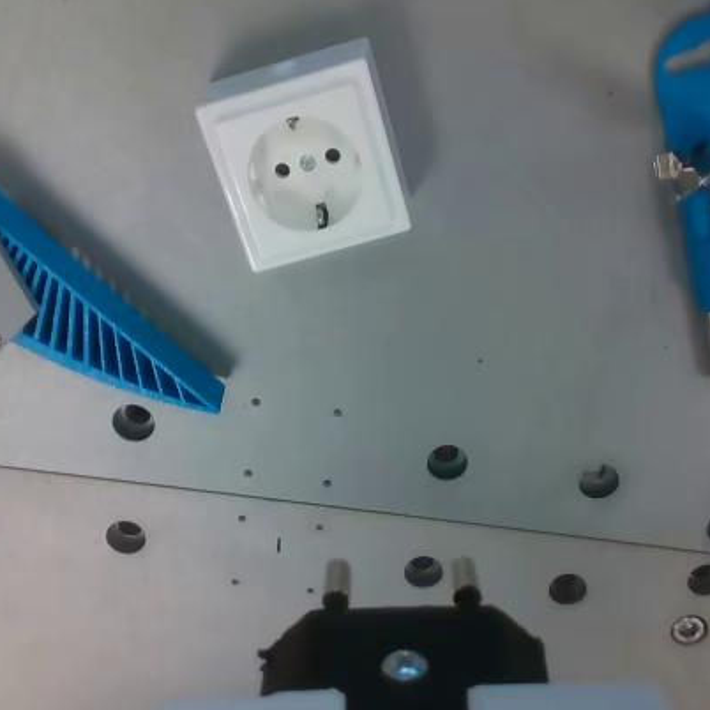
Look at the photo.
What's the z-distance of the white socket at x=299, y=138 from the camera? 37.2 centimetres.
To grasp the white socket at x=299, y=138, what opening width is needed? 6.0 centimetres.
